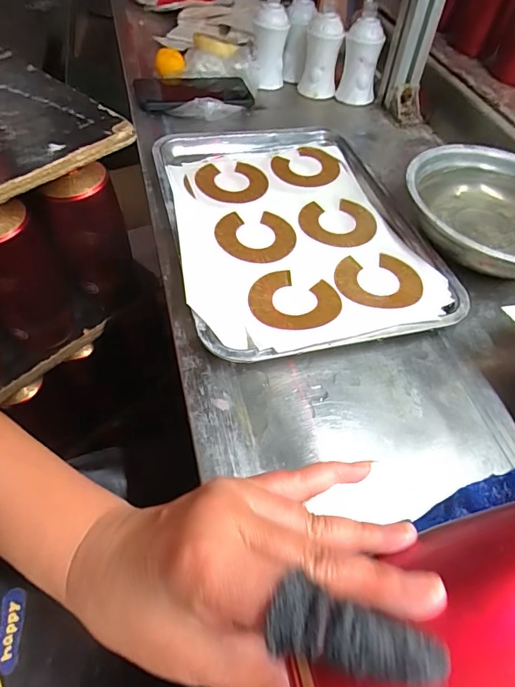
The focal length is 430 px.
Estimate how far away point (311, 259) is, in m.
0.447
